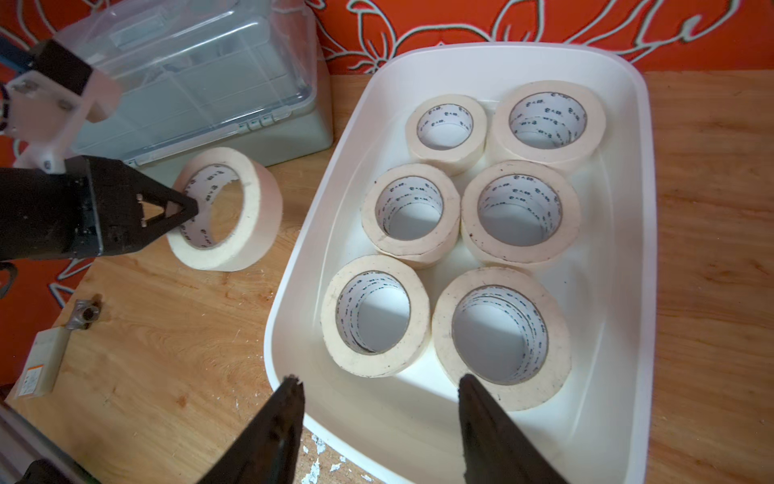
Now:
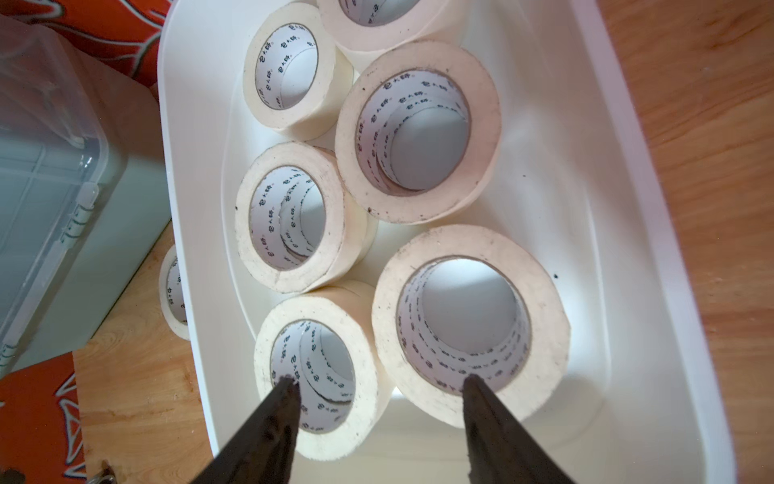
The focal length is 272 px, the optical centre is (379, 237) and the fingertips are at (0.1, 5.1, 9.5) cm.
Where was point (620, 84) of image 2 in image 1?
[653, 265]
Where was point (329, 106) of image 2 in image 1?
[460, 165]
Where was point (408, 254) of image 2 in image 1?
[485, 274]
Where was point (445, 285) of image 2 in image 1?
[478, 317]
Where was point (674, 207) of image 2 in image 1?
[653, 357]
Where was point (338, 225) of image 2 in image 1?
[446, 231]
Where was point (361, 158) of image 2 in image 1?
[478, 205]
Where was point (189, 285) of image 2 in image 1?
[316, 209]
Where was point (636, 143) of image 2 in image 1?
[650, 303]
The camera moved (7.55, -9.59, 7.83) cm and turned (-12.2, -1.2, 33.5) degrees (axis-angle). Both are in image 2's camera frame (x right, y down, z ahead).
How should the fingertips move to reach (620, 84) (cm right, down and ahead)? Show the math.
In image 1: (653, 265)
Lens distortion: small, but non-square pixels can throw off triangulation
Estimated depth ≈ 12.7 cm
Right of the camera ≈ 11.3 cm
Down from the camera ≈ -6.7 cm
Offset = (right, down, depth) − fingertips = (11.3, -6.7, 12.7) − (0.1, 5.1, 9.5) = (11.2, -11.8, 3.2) cm
Between the fingers? no
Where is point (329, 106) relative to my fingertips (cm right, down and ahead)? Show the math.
In image 1: (460, 165)
Lens distortion: small
With the camera's turn undone = (460, 165) rotated by (12.2, 1.2, -33.5) degrees = (398, 61)
Disparity in x = 398 − 329 = 69 px
Pixels from centre = 398 − 379 = 19 px
Depth = (focal length × move right − pixels from centre × move ahead) / disparity = (272 × 7.55 − 19 × 7.83) / 69 = (2053.6 − 148.77) / 69 = 1904.83 / 69 = 27.6 cm
Right of the camera ≈ -5.1 cm
Down from the camera ≈ -12.4 cm
Offset = (right, down, depth) − fingertips = (-5.1, -12.4, 27.6) − (0.1, 5.1, 9.5) = (-5.2, -17.5, 18.1) cm
Between the fingers? no
